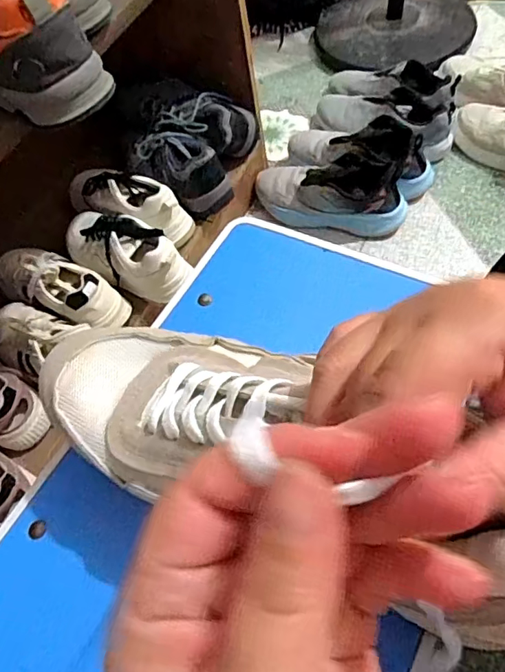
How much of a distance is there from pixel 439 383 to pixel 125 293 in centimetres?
72.1

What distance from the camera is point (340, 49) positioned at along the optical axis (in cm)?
119.1

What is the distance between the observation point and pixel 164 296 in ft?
2.514

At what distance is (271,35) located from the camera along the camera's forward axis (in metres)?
1.348

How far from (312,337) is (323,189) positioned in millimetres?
603

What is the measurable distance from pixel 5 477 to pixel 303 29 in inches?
50.73

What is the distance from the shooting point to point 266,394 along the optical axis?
0.218m

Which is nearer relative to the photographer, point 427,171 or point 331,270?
point 331,270

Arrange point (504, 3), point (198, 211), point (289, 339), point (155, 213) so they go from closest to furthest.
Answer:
point (289, 339) → point (155, 213) → point (198, 211) → point (504, 3)

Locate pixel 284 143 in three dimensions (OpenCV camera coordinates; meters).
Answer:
(0.070, -0.420, 1.111)

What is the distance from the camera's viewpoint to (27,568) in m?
0.297

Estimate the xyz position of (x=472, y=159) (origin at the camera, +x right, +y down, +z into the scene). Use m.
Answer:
(0.427, -0.343, 0.992)

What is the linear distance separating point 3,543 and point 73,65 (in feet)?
1.260

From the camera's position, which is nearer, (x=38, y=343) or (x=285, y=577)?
(x=285, y=577)

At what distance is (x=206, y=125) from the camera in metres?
0.863

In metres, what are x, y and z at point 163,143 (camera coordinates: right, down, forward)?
(-0.148, -0.321, 0.850)

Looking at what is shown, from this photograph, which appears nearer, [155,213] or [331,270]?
[331,270]

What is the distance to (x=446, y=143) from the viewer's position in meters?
0.970

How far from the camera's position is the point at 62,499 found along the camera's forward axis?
317 mm

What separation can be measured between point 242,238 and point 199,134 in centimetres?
54.4

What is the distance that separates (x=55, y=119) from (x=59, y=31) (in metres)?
0.071

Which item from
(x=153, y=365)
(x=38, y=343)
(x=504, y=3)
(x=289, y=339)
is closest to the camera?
(x=153, y=365)

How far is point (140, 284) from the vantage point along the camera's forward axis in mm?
766
